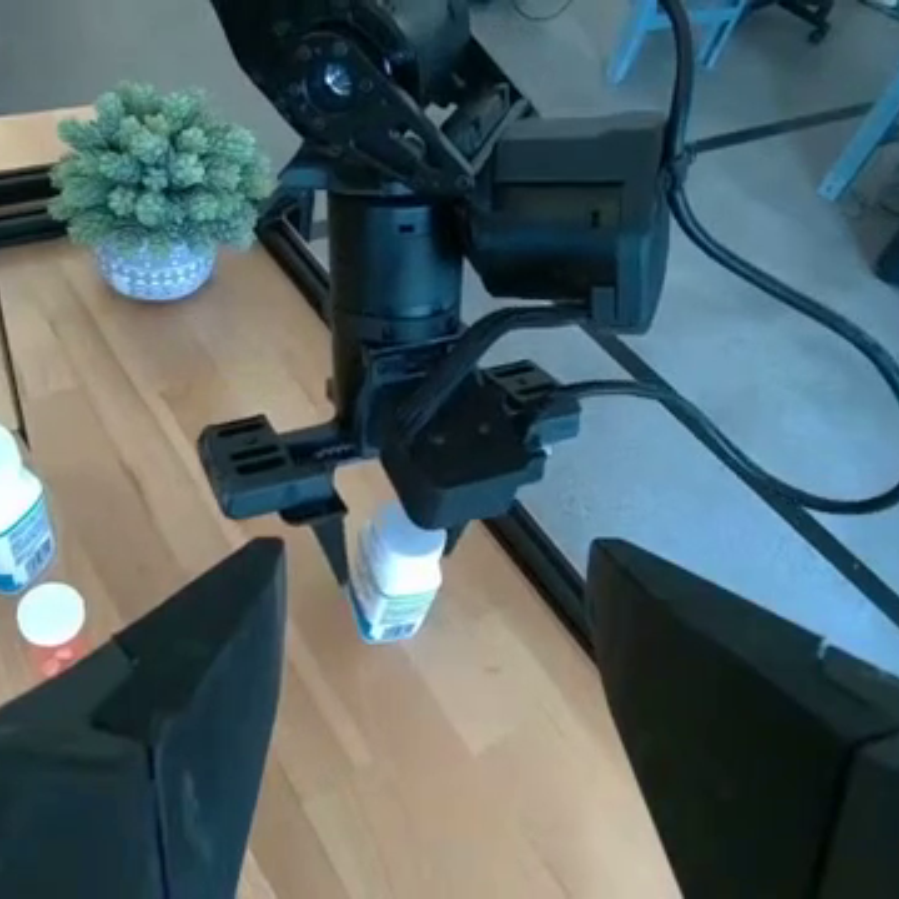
Which half of the photo, left or right, would you crop off to keep the white cap seen at x=53, y=603?
[a] right
[b] left

a

From the point of view of a person staring straight into this camera, is the white cap seen at x=53, y=603 toward their left or right?
[a] left
[b] right

b

